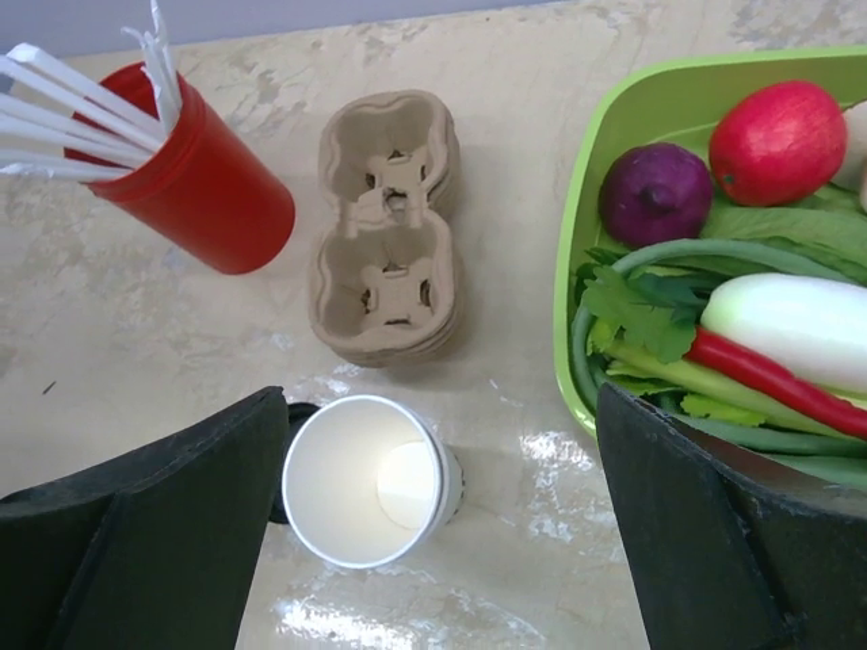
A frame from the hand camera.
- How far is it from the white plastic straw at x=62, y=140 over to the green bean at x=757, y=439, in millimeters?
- 491 millimetres
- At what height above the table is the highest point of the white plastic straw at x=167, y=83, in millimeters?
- 199 millimetres
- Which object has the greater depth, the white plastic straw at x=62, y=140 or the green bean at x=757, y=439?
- The white plastic straw
